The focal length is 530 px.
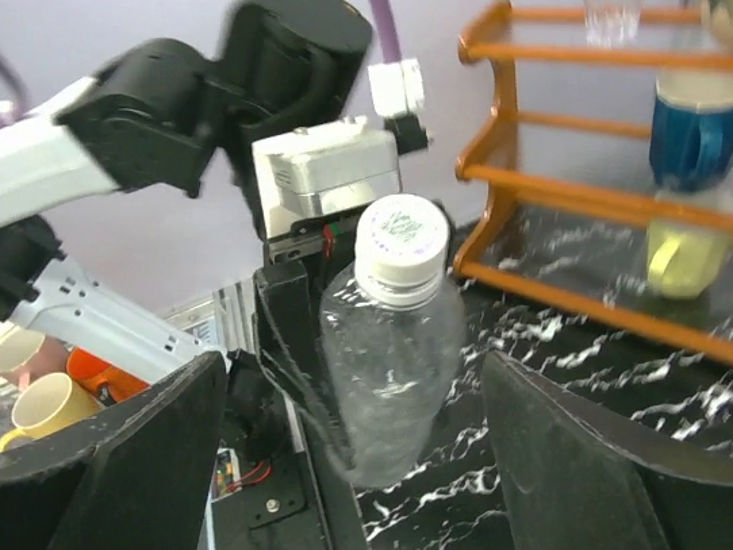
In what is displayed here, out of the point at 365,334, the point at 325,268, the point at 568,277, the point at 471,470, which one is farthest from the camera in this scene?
the point at 568,277

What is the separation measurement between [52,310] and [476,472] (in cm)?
44.1

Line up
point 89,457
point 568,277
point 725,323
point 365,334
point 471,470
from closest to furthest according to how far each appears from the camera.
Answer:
1. point 89,457
2. point 365,334
3. point 471,470
4. point 725,323
5. point 568,277

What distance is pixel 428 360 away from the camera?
200 mm

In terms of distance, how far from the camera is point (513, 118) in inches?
28.00

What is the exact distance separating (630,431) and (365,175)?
0.133 meters

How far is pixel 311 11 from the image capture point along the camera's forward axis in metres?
0.258

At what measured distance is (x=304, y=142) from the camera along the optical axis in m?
0.195

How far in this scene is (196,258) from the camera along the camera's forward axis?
0.816m

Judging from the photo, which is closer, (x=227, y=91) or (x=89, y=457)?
(x=89, y=457)

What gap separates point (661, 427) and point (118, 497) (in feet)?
1.932

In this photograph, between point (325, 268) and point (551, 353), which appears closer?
point (325, 268)

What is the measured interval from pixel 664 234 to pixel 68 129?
0.550 meters

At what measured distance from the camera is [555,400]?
0.102 meters

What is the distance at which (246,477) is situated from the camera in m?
0.609

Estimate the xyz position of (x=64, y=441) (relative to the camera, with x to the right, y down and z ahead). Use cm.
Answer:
(-4.9, 2.7, 8.3)

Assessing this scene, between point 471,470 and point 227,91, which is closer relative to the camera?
point 227,91

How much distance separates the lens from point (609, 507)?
0.240 feet

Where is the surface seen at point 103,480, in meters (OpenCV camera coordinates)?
(-0.039, 0.030, 0.076)

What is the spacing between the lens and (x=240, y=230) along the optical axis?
2.640 ft

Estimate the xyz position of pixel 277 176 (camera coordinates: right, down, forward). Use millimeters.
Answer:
(-35, -39, 211)

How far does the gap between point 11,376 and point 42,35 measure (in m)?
0.435
